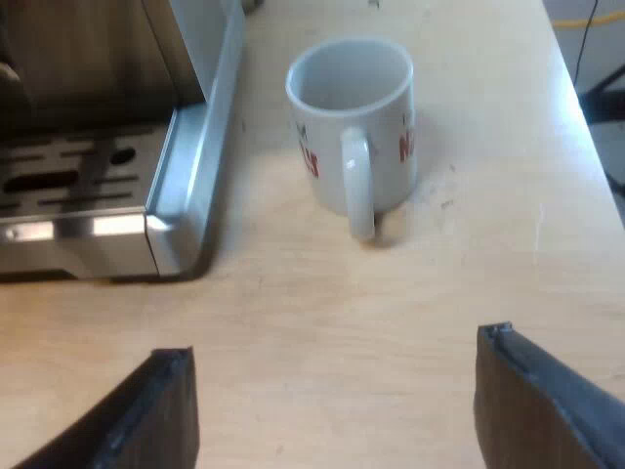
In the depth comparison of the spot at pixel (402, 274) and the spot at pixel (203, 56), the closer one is the spot at pixel (402, 274).
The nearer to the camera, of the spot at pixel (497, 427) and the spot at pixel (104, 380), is the spot at pixel (497, 427).
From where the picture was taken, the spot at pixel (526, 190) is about 42.0 cm away.
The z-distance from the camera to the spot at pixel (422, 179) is 44.1 cm.
